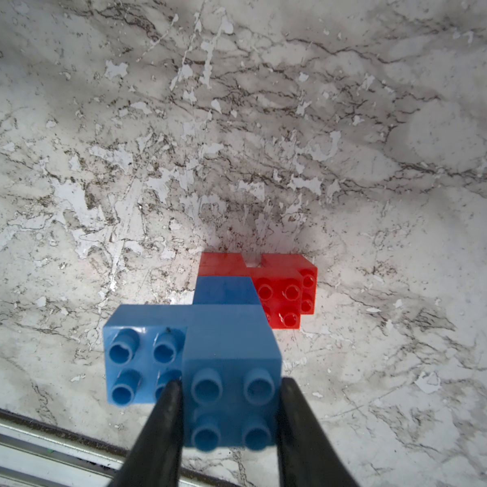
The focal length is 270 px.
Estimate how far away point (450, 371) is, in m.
0.24
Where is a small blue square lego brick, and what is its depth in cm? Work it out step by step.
Pixel: (217, 289)
Edge pixels: (195, 290), (256, 291)
Apparent span = √((256 − 195)² + (291 − 290)²) = 61 px
Physical span ≈ 3.1 cm
Distance = focal length × physical span ÷ apparent span = 270 × 3.1 ÷ 61 = 13.7 cm
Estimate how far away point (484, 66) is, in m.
0.20
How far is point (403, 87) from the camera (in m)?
0.20
